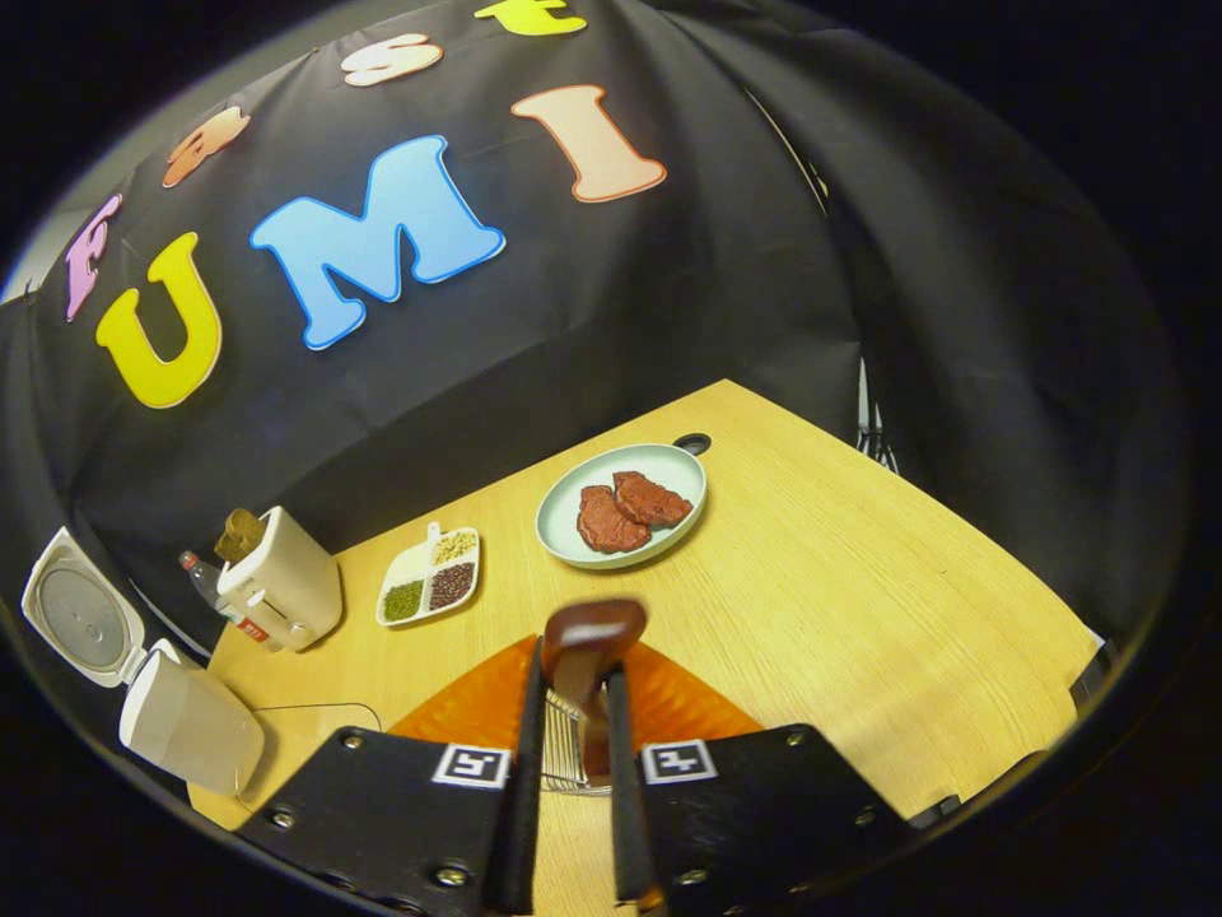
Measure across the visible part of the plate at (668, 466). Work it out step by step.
Real span ≈ 19.4 cm
Edge pixels: (537, 535), (705, 479)
Span in pixels = sqrt((705 - 537)^2 + (535 - 479)^2) = 177 px
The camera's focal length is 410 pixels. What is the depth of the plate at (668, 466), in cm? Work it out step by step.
Distance from the camera = focal length * real span / span in pixels = 410 * 19.4 / 177 = 44.9 cm
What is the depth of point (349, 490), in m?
0.611
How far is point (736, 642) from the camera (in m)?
0.255
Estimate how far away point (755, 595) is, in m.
0.283
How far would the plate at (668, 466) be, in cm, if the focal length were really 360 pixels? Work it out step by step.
Distance from the camera = focal length * real span / span in pixels = 360 * 19.4 / 177 = 39.5 cm
